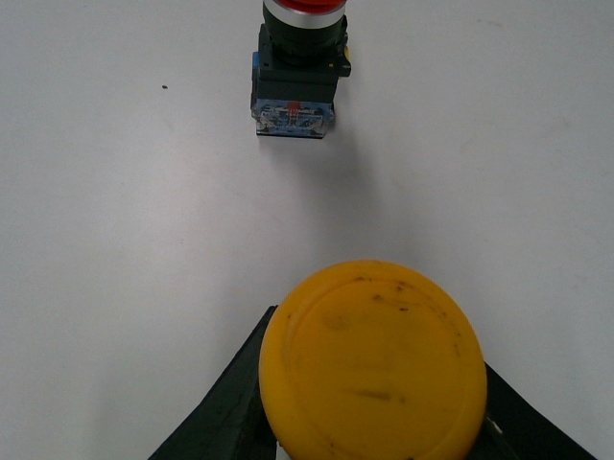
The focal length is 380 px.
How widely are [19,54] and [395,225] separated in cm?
18.9

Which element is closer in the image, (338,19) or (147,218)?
(338,19)

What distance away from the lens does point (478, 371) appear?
2.57 inches

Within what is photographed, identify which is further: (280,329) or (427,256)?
(427,256)

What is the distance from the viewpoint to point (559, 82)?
0.22m

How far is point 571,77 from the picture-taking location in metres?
0.23

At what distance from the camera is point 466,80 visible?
0.692ft

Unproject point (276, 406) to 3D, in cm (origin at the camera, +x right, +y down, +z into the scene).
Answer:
(-0.5, 2.9, 6.3)

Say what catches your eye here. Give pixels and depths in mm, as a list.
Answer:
- yellow button (372,363): 64 mm

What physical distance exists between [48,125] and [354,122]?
5.38 inches

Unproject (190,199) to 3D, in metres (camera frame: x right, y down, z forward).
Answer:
(-0.049, -0.014, 0.158)

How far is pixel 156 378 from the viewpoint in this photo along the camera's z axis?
13.0 centimetres

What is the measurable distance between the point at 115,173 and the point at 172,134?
0.097 ft

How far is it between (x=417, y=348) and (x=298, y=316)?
21 mm

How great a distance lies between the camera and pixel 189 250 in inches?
5.88

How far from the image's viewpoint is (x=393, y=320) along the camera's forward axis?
0.222 ft

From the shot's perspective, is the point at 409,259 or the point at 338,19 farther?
the point at 409,259

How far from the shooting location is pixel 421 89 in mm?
202
